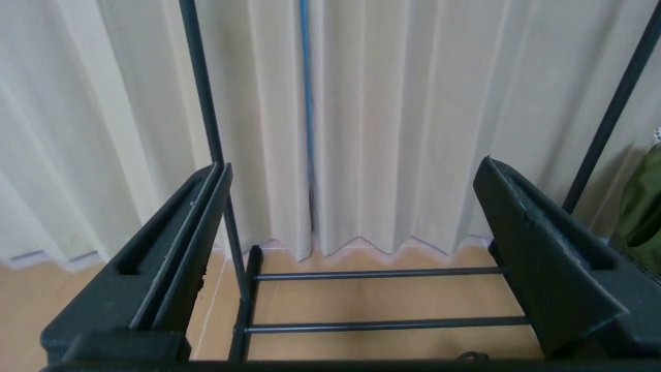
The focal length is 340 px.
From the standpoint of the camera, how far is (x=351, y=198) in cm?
97.9

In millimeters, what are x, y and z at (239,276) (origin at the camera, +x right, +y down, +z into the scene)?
(-221, 231, 835)

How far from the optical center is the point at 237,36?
0.746 meters

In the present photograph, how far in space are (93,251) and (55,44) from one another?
620 millimetres

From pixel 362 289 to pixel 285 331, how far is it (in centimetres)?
24.3

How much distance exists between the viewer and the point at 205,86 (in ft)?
1.919

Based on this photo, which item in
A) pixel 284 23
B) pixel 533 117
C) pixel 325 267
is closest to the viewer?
pixel 284 23

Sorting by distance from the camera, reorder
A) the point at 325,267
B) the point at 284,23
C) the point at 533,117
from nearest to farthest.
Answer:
the point at 284,23
the point at 533,117
the point at 325,267

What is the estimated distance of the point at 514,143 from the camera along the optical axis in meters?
0.887

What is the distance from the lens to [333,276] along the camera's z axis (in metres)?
0.989

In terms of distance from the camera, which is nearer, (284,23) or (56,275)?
(284,23)

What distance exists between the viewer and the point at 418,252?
1.062m

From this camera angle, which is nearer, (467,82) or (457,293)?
(467,82)

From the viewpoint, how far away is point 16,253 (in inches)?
41.44

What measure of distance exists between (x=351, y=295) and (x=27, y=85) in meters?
0.929

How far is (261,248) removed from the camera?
1.074 m

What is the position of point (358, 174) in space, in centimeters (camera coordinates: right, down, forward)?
(8.6, -2.6, 94.0)

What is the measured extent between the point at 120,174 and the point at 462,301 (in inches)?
39.73

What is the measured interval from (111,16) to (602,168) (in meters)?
1.208

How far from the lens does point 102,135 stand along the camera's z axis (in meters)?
0.864

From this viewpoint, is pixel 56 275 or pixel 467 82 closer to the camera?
pixel 467 82

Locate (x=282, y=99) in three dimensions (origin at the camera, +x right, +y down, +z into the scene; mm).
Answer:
(-106, -195, 787)

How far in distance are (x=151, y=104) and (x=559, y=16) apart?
3.060 ft
